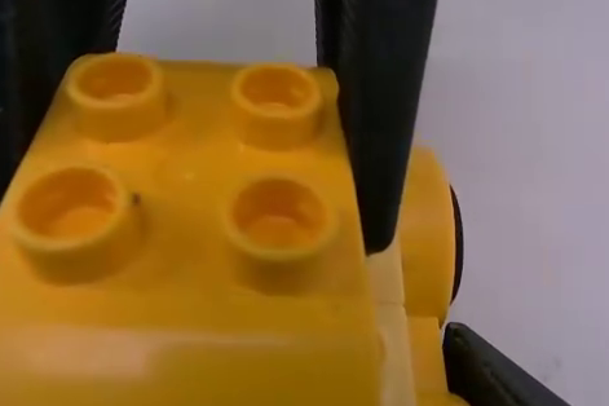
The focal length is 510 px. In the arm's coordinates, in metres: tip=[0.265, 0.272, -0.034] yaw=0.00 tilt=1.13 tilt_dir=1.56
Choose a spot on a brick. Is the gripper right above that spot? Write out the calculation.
Brick: pixel (184, 202)
Spot straight below the gripper: (279, 354)
Gap right in the picture ≈ -0.009 m
Gap up in the picture ≈ -0.007 m (measured in the arm's xy plane; from this camera angle, the point appears above the landing spot)
Picture right, in the arm's axes = (cos(yaw), sin(yaw)) = (cos(0.00), sin(0.00)) = (1.000, 0.000)
Picture up, in the arm's axes = (-sin(yaw), cos(yaw)) = (0.000, 1.000)
Move = gap right × picture right + gap up × picture up = -0.009 × (1.000, 0.000) + (-0.007) × (0.000, 1.000) = (-0.009, -0.007) m
Target = tip + move = (0.265, 0.272) + (-0.009, -0.007) = (0.256, 0.265) m
Distance to move = √((-0.009)² + (-0.007)²) = 0.011 m
Lined up (within 0.02 m)? 0.011 < 0.02, so yes
